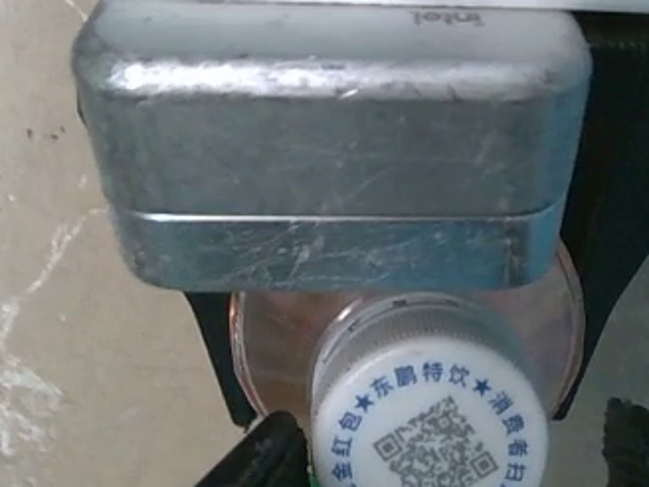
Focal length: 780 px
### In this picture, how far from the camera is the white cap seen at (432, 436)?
The white cap seen at (432, 436) sits about 9.3 centimeters away.

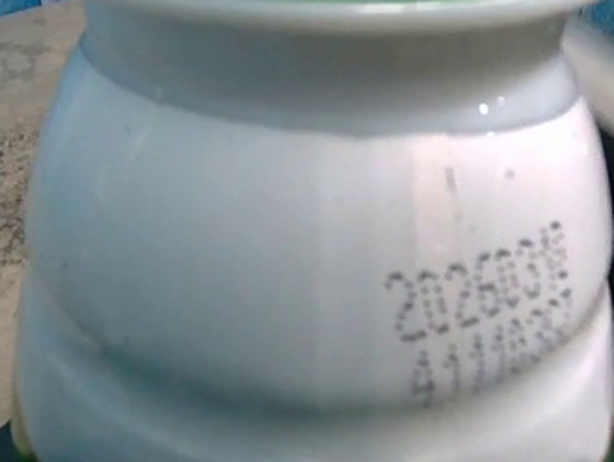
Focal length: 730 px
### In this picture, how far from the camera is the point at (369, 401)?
The point at (369, 401) sits about 5.1 centimeters away.

